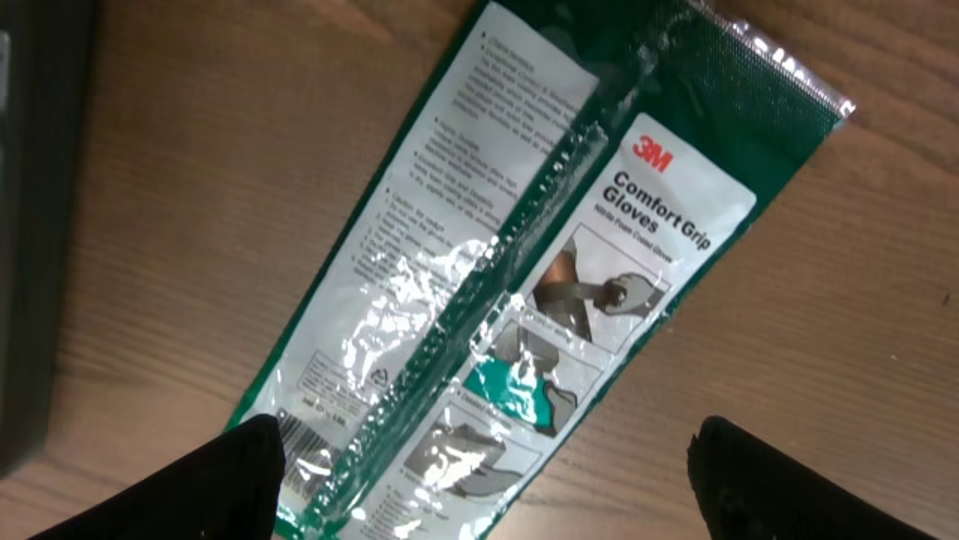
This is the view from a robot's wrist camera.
Were this image turned on its side counterclockwise, would the barcode be shown below or above the package? Answer: Below.
If the arm is centered on the package and needs to be centered on the barcode, does it move right or left in the camera view? Answer: Left.
Reading the photo as a north-up map, which of the package or the barcode would you reach first when walking in from its southern edge? Answer: The barcode.
